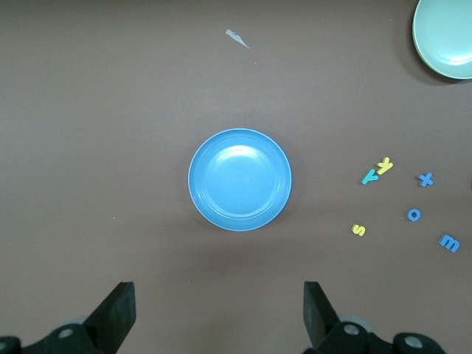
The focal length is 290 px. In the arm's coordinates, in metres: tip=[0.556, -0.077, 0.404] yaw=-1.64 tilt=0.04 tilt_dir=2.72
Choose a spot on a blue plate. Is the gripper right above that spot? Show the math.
Blue plate: at (240, 175)
Going straight down, the gripper lands at: (236, 186)
Gap right in the image ≈ 0.008 m
Gap up in the image ≈ 0.023 m
Image right, in the arm's axes = (cos(yaw), sin(yaw)) = (cos(-1.64), sin(-1.64)) = (-0.069, -0.998)
Image up, in the arm's axes = (-sin(yaw), cos(yaw)) = (0.998, -0.069)
Move = gap right × image right + gap up × image up = 0.008 × (-0.069, -0.998) + 0.023 × (0.998, -0.069) = (0.022, -0.010) m
Goal = tip + move = (0.556, -0.077) + (0.022, -0.010) = (0.578, -0.087) m
Distance to move = √(0.022² + (-0.010)²) = 0.024 m
Lined up (within 0.02 m)? 0.024 ≥ 0.02, so no
